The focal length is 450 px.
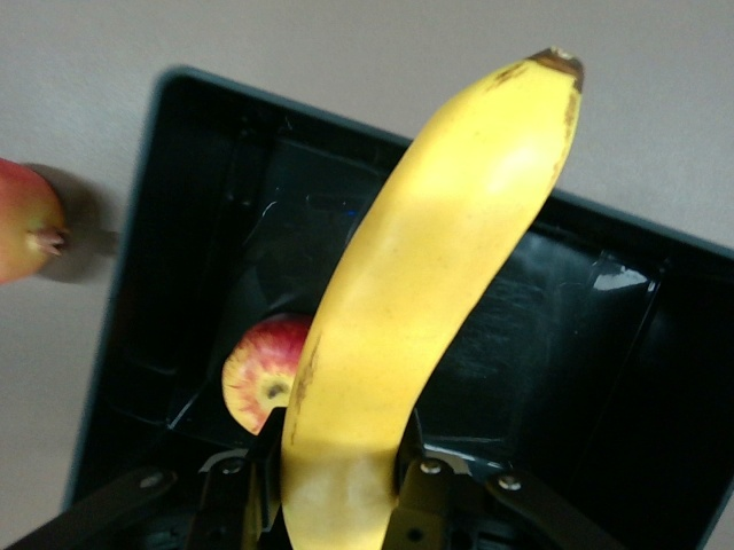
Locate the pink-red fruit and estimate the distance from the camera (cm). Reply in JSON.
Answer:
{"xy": [22, 218], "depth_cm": 24.3}

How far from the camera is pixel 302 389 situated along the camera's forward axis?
12.3 centimetres

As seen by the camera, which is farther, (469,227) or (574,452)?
(574,452)

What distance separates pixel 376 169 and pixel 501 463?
9.13 inches

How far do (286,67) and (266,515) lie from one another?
25.3cm

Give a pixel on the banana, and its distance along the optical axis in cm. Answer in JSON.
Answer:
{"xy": [437, 262], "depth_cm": 10.6}

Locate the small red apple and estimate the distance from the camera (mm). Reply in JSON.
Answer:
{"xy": [263, 372], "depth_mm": 243}

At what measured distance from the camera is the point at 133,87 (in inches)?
11.00

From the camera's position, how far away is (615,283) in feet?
1.000

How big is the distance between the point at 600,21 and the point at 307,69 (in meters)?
0.185

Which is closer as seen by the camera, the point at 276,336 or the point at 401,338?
the point at 401,338

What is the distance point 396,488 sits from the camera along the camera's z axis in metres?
0.133

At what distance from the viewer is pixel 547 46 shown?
27.6cm

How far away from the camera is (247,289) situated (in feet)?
0.990

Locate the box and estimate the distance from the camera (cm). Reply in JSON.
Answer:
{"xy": [572, 344], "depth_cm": 31.2}

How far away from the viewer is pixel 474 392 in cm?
31.8

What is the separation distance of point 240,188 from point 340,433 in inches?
8.29

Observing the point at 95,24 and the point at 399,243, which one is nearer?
the point at 399,243

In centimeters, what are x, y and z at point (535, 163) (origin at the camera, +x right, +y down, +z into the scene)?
(3.7, -2.7, 10.1)

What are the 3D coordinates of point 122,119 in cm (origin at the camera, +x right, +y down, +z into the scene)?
(-16.0, -10.3, 28.3)

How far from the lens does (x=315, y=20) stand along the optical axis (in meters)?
0.273
